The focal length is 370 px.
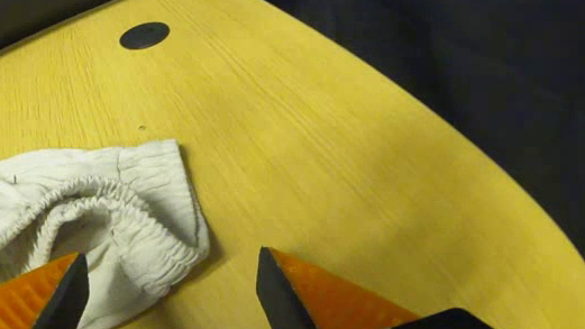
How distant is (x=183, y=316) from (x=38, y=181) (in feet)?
0.487

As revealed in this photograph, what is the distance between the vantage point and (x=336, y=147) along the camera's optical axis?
10.38 inches

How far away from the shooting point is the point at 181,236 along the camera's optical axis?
0.196m

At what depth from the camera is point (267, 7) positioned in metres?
0.387

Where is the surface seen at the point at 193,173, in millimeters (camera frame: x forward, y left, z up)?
(244, 68, -8)

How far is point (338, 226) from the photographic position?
0.224 meters

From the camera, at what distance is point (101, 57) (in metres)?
0.332

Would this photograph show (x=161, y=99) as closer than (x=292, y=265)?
No

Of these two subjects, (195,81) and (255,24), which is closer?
(195,81)

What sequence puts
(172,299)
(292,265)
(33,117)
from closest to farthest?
(292,265), (172,299), (33,117)

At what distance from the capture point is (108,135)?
10.29 inches

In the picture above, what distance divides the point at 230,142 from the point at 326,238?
108 millimetres

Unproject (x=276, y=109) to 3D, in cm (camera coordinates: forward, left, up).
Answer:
(28.7, 1.2, 4.9)

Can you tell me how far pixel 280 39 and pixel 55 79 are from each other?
246mm

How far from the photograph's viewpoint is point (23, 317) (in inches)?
3.13

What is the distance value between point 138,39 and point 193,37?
6.5 cm

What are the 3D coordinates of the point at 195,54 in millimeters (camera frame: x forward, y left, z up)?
(335, 93, 124)

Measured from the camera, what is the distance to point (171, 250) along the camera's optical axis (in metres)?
0.169

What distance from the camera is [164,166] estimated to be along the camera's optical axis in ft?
0.740

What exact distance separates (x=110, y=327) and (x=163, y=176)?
11.3cm

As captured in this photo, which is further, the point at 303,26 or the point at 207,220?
the point at 303,26

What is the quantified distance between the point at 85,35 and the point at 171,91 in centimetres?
18.4

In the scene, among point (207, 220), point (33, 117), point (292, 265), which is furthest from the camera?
point (33, 117)
